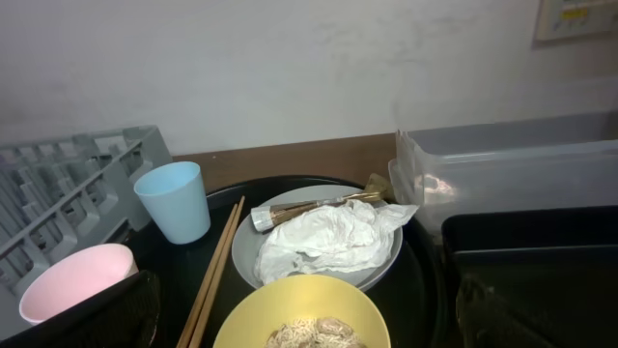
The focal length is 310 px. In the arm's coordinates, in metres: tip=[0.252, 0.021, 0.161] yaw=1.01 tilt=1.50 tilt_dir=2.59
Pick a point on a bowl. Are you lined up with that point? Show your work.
Bowl: at (300, 314)
Spot straight below the gripper: below the picture
Gap right in the picture ≈ -0.024 m
Gap up in the picture ≈ 0.095 m
Picture right, in the arm's axes = (cos(yaw), sin(yaw)) = (cos(1.01), sin(1.01)) = (0.532, 0.847)
Picture up, in the arm's axes = (-sin(yaw), cos(yaw)) = (-0.847, 0.532)
Move = gap right * picture right + gap up * picture up = -0.024 * (0.532, 0.847) + 0.095 * (-0.847, 0.532) = (-0.093, 0.030) m
Goal = tip + move = (0.252, 0.021) + (-0.093, 0.030) = (0.159, 0.051) m
Distance to move = sqrt((-0.093)^2 + 0.030^2) = 0.098 m
Lined up (within 0.02 m)? 0.098 >= 0.02, so no
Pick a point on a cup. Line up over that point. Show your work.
Cup: at (176, 201)
Spot straight below the gripper: below the picture
Gap right in the picture ≈ -0.164 m
Gap up in the picture ≈ 0.230 m
Picture right, in the arm's axes = (cos(yaw), sin(yaw)) = (cos(1.01), sin(1.01)) = (0.532, 0.847)
Picture up, in the arm's axes = (-sin(yaw), cos(yaw)) = (-0.847, 0.532)
Move = gap right * picture right + gap up * picture up = -0.164 * (0.532, 0.847) + 0.230 * (-0.847, 0.532) = (-0.282, -0.017) m
Goal = tip + move = (0.252, 0.021) + (-0.282, -0.017) = (-0.030, 0.004) m
Distance to move = sqrt((-0.282)^2 + (-0.017)^2) = 0.283 m
Lined up before the move (within 0.02 m)? 0.283 >= 0.02, so no
